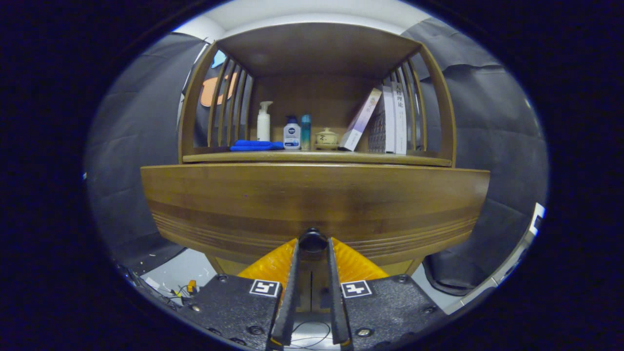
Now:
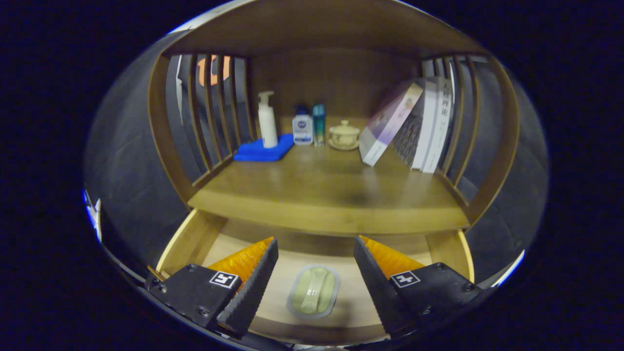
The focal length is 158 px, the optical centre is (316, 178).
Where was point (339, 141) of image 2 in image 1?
[322, 140]
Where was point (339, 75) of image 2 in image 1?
[322, 95]
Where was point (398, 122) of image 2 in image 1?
[367, 114]
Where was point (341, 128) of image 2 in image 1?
[324, 132]
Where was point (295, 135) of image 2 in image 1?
[285, 140]
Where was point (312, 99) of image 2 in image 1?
[300, 113]
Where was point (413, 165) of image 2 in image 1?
[386, 149]
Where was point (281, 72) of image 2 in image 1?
[279, 91]
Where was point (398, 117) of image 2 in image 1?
[366, 111]
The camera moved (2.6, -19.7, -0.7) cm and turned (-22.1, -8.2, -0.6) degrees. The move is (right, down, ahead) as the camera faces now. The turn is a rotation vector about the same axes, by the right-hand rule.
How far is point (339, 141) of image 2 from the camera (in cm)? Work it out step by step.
Match in image 1: (322, 140)
Lens distortion: too large to triangulate
Depth by eye ≈ 39.5 cm
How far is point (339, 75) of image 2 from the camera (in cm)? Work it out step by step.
Match in image 1: (322, 95)
Lens distortion: too large to triangulate
Depth by eye ≈ 33.8 cm
